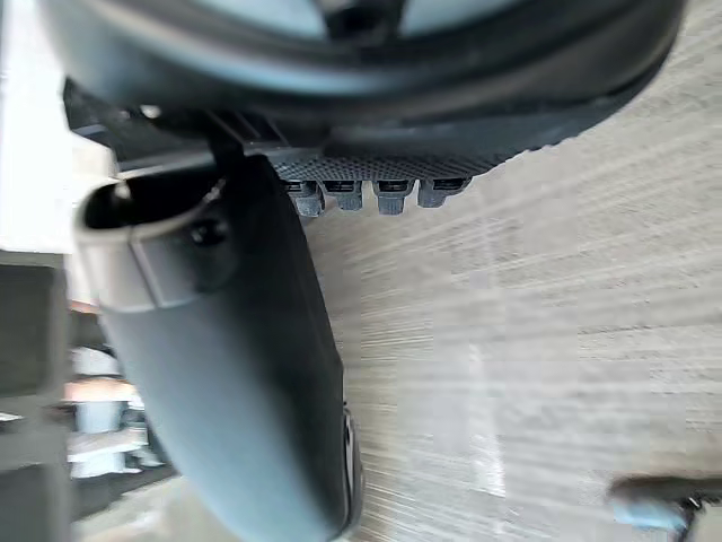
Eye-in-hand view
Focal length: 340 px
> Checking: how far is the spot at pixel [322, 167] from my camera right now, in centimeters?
7.4 cm.
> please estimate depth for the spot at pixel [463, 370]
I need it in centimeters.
70.6 cm.
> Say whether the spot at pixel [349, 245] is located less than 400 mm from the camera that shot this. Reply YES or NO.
NO.
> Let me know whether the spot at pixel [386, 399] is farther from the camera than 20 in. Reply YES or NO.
YES.
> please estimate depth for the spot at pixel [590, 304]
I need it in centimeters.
54.1 cm.
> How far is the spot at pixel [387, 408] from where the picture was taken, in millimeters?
858 mm.
